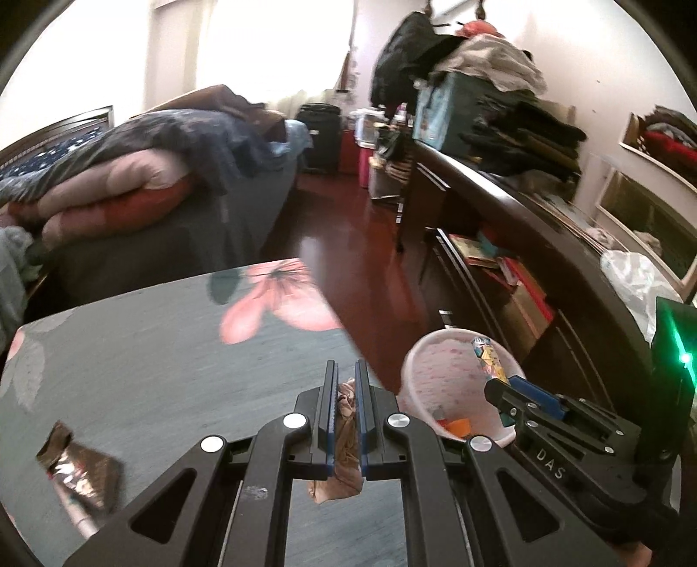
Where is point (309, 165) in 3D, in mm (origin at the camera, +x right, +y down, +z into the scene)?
(-356, -1372, 2463)

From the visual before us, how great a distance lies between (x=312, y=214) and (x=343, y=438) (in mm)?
1842

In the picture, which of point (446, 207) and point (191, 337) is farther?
point (446, 207)

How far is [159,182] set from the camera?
1.216 feet

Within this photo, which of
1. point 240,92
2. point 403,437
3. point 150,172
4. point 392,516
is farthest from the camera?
point 240,92

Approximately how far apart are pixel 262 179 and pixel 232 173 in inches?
19.15

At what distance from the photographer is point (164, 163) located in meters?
0.37

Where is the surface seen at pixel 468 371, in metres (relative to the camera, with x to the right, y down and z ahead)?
(0.248, 0.143, 0.479)

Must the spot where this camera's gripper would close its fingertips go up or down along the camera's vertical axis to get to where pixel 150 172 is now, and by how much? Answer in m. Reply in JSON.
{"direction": "up", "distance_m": 0.269}

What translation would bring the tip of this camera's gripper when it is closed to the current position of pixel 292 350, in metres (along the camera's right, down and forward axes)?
(-0.055, 0.018, 0.144)

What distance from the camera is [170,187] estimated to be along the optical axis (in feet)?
1.30

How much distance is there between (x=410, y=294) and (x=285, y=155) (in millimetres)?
921

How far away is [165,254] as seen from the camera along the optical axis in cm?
47.1

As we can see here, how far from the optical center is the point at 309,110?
2.15m

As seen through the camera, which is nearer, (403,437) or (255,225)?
(403,437)

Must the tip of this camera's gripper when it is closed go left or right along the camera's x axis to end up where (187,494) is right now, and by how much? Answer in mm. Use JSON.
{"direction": "left", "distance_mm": 39}

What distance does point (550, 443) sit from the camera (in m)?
0.08

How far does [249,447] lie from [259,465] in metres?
0.01

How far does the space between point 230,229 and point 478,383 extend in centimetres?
71.3

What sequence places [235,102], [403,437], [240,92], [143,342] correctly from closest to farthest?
[403,437], [143,342], [235,102], [240,92]

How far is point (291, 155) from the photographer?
134.7 centimetres

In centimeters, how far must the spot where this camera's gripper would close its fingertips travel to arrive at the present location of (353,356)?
15.0

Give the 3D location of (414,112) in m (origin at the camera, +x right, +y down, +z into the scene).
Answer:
(0.409, -1.100, 1.247)

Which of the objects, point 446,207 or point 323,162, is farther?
point 323,162

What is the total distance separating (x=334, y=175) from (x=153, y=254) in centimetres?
246.3

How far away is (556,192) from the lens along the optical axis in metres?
0.53

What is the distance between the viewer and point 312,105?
2135mm
